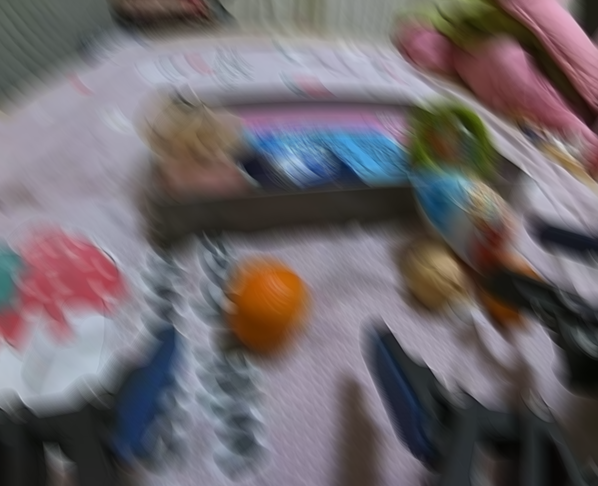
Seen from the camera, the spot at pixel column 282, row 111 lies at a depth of 35.2 centimeters.
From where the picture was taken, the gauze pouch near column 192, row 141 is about 18.5 centimeters away.
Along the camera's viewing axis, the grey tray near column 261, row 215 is 17.4 centimeters out.
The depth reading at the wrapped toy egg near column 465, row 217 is 15.2 centimeters.
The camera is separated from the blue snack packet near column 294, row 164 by 20.1 centimeters.
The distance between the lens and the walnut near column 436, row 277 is 15.2 centimeters.
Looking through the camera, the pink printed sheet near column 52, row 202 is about 20.1 centimeters away.
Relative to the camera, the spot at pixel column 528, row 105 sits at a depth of 51.2 centimeters.
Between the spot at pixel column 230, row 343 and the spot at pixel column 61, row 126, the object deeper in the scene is the spot at pixel column 61, row 126.
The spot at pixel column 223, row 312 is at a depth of 14.8 centimeters.
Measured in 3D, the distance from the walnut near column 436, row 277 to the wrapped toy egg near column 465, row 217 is 3.6 centimeters.
